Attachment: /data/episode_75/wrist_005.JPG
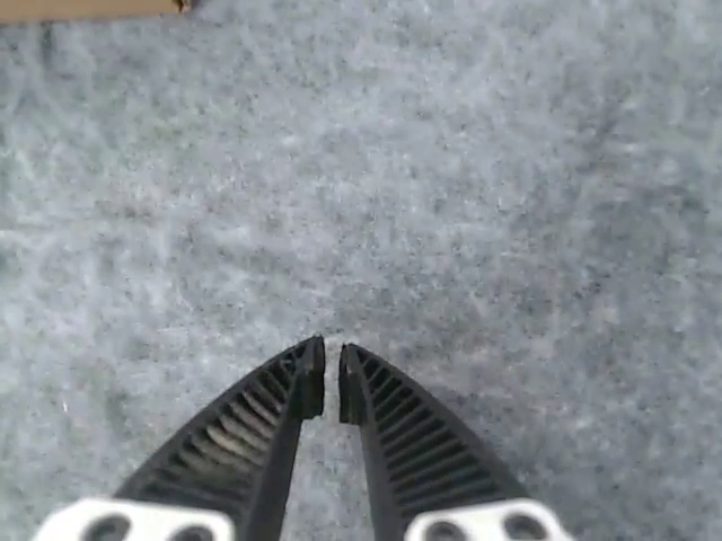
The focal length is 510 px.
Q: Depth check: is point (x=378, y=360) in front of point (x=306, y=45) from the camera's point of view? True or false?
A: True.
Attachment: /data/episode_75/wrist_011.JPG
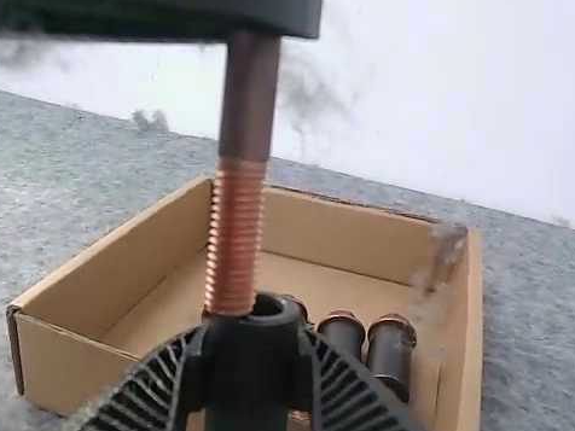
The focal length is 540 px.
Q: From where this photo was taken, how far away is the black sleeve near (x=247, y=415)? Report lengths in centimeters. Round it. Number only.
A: 12
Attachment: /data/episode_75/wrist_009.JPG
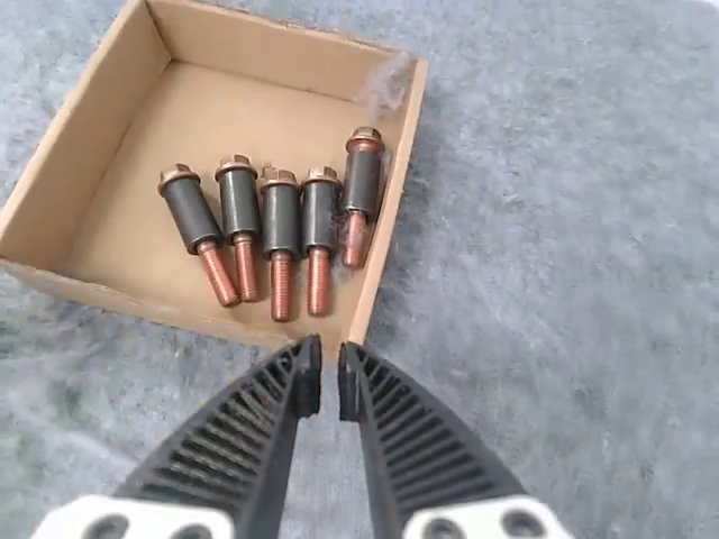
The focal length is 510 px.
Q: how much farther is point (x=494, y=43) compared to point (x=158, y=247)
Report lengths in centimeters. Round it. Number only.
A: 9
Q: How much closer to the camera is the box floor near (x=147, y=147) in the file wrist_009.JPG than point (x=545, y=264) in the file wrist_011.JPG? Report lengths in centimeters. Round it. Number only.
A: 8
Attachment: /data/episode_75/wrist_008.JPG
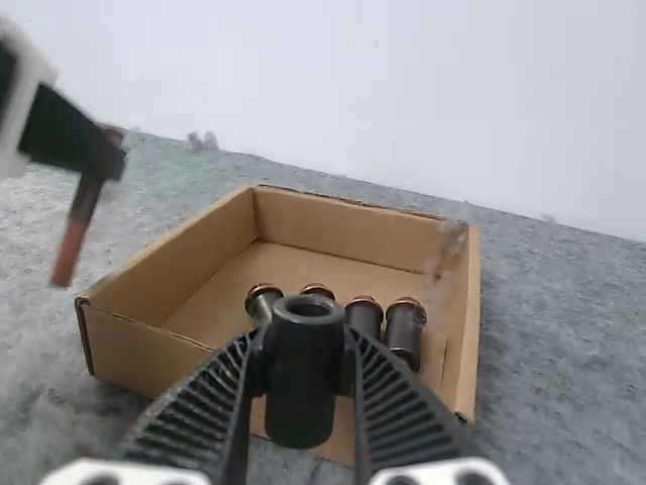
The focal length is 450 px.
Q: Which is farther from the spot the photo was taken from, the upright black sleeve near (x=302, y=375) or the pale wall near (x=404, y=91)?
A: pale wall
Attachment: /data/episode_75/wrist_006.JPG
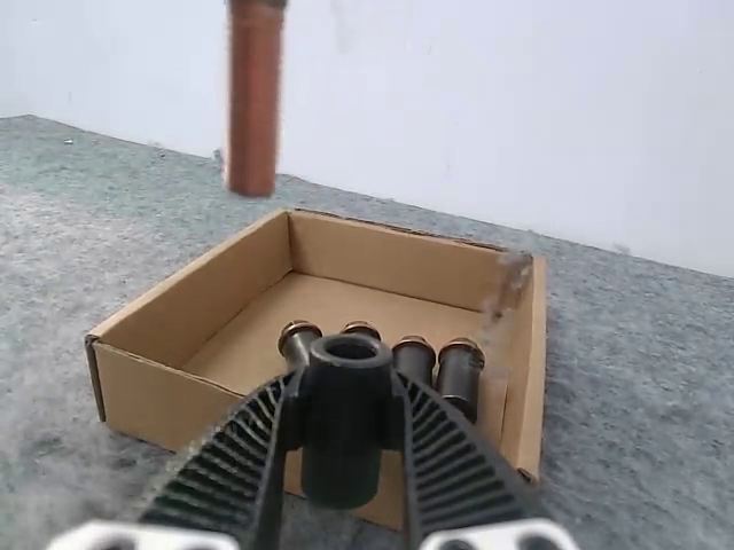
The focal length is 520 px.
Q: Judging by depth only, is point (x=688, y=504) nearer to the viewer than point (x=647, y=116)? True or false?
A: True.
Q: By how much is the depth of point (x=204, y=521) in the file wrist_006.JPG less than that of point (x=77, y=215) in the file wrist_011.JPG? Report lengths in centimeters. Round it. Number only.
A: 29
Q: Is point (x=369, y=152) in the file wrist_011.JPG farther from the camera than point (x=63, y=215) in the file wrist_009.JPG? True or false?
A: True.
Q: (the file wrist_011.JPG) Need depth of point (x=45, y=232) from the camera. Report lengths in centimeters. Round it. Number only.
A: 35
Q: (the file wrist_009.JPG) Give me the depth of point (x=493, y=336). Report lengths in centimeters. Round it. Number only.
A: 28
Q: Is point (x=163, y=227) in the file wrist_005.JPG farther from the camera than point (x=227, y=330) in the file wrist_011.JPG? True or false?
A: True.
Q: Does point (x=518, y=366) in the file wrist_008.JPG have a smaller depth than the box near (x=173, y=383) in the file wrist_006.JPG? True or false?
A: False.
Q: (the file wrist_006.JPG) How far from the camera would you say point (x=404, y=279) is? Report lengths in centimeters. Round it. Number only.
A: 34
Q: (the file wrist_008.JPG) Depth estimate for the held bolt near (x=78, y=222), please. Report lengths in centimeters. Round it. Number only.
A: 20
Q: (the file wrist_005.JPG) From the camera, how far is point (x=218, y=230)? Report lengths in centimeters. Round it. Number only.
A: 14
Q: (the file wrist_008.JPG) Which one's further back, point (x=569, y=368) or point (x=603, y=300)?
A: point (x=603, y=300)
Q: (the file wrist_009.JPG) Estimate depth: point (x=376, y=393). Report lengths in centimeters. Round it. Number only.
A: 11
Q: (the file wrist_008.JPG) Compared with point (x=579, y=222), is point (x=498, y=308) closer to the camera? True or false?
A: True.
